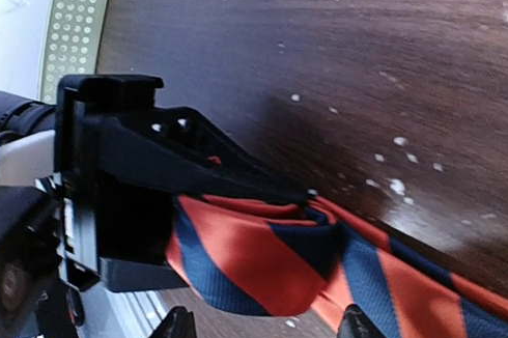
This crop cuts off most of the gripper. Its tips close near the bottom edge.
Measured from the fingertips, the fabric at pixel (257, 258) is 0.9 in away.
